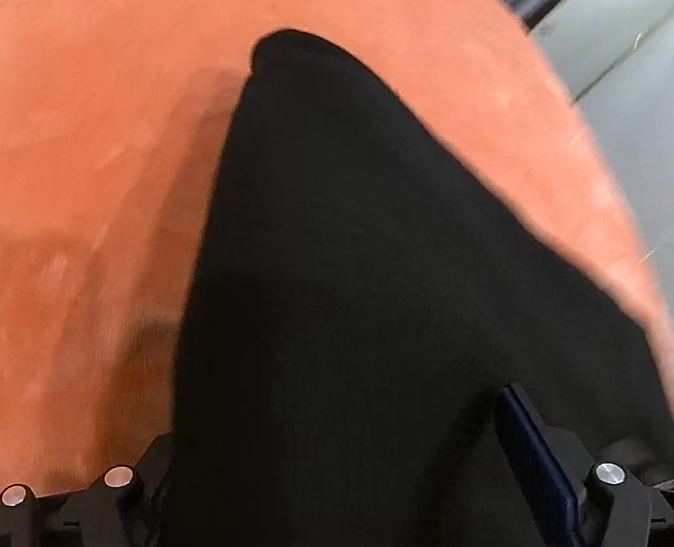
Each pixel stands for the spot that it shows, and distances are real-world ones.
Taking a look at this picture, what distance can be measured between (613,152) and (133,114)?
204.7cm

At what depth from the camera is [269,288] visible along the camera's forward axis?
0.10m

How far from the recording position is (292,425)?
0.282ft

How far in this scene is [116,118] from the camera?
14.5cm

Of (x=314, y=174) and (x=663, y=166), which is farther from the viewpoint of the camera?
(x=663, y=166)

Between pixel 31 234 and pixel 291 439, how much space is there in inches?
4.16

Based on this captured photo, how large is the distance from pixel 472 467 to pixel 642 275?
0.60m

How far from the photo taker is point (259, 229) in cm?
10.7

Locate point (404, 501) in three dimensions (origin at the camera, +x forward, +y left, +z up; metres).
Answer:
(0.091, -0.016, -0.058)

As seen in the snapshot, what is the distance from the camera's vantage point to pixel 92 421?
0.310ft

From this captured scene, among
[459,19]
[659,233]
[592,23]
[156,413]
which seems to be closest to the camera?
[156,413]

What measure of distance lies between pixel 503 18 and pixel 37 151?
1306mm

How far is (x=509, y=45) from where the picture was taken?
29.32 inches

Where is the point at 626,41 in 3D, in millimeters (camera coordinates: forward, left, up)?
(1606, -1613, 1367)

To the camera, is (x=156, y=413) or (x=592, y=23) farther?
(x=592, y=23)

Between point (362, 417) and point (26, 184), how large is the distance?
136 millimetres

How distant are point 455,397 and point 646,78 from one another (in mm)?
2273

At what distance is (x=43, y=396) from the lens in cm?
8.9

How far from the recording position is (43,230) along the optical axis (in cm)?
10.9

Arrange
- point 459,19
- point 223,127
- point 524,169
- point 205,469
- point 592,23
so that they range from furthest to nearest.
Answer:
1. point 592,23
2. point 459,19
3. point 524,169
4. point 223,127
5. point 205,469

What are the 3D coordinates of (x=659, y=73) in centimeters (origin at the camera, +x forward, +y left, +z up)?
(137.1, -157.6, 103.4)

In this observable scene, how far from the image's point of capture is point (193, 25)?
0.20 meters

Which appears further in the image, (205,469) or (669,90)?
(669,90)
